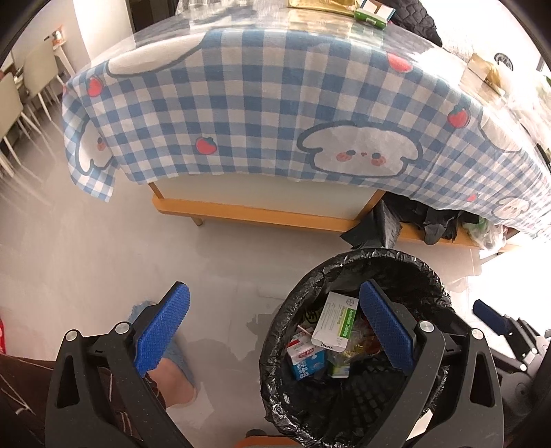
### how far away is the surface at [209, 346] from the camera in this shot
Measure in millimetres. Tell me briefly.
It's 429 millimeters away.

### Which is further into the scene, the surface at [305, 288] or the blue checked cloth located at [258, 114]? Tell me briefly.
It would be the surface at [305, 288].

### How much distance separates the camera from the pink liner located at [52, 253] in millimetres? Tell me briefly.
This photo doesn't show any pink liner.

